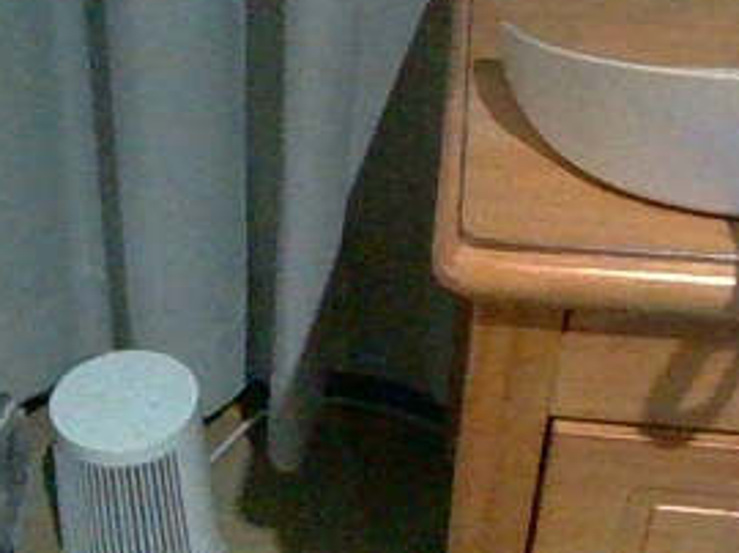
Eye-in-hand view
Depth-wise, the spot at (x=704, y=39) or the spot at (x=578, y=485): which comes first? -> The spot at (x=578, y=485)
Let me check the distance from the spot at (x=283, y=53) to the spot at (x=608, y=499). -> About 41 centimeters
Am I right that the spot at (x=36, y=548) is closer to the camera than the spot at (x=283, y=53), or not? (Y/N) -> N
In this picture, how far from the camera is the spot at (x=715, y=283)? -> About 42 centimeters
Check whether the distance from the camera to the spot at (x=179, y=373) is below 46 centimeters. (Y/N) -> N
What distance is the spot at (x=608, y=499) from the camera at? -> About 51 centimeters
